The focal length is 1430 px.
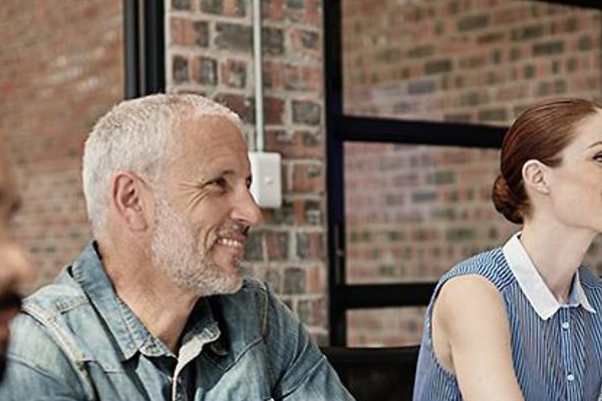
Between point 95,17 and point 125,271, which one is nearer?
point 125,271

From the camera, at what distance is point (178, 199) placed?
2.22 metres

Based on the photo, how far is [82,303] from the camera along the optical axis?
212cm

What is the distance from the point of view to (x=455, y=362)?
2.55 meters

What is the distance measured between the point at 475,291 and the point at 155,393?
733 millimetres

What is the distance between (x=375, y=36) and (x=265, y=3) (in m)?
0.46

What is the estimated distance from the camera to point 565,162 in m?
2.94

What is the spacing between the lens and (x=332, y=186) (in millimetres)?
4482

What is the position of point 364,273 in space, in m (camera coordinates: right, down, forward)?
(0.20, 0.23, 4.55)

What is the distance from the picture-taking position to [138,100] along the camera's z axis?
228 centimetres

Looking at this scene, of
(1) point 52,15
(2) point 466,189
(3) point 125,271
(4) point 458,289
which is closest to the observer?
(3) point 125,271

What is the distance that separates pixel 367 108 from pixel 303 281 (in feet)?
2.08

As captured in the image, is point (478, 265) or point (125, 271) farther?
point (478, 265)

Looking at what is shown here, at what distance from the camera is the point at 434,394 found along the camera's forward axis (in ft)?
9.04

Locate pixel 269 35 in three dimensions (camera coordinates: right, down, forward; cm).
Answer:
(-9, -48, 429)

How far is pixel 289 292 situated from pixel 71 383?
229cm

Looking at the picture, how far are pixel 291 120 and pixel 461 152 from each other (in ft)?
2.61

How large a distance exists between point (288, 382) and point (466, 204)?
257cm

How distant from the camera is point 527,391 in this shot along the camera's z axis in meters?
2.71

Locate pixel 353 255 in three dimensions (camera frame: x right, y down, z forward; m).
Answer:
(0.17, 0.17, 4.51)

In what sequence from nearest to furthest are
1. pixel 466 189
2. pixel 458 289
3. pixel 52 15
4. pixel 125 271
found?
pixel 125 271 → pixel 458 289 → pixel 52 15 → pixel 466 189

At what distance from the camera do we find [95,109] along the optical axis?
4091mm

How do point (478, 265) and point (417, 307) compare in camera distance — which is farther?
point (417, 307)
